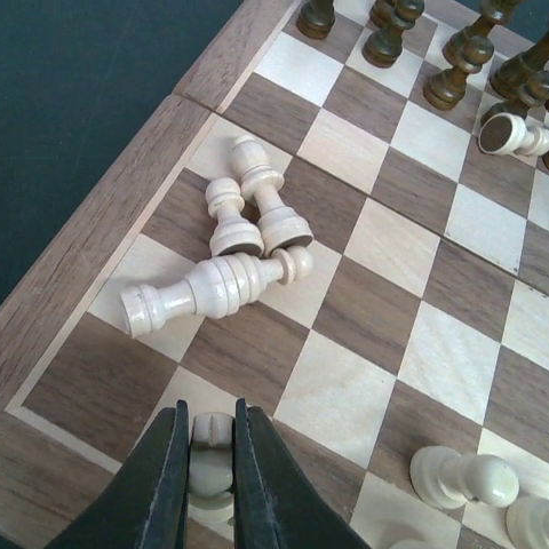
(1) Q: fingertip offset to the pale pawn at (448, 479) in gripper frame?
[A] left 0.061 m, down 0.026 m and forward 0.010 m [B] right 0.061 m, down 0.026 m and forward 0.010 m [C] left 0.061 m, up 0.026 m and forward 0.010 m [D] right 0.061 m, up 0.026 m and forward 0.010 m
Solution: [B]
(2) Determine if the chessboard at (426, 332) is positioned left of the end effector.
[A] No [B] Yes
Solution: [A]
